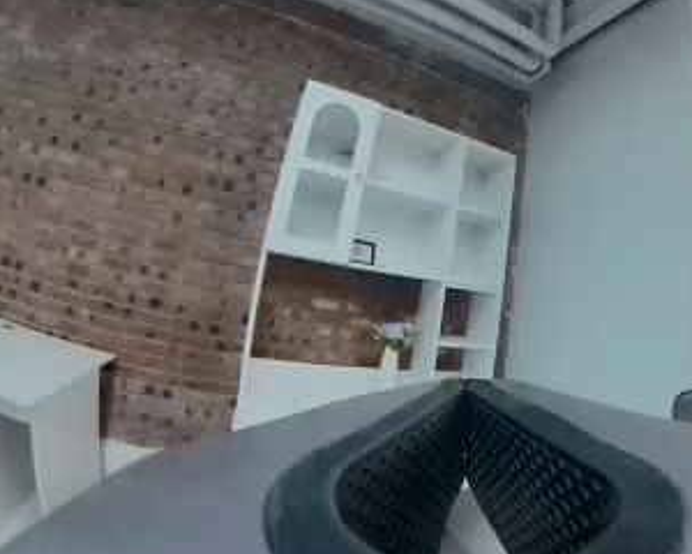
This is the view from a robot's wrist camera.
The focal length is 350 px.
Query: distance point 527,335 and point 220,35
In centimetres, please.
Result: about 213.0 centimetres
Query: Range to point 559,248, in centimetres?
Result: about 150.4 centimetres
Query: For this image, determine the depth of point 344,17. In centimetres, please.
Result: about 154.0 centimetres
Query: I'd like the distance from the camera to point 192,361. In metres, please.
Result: about 1.475 metres
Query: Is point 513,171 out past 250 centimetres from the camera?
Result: no
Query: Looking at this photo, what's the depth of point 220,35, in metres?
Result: about 1.416 metres
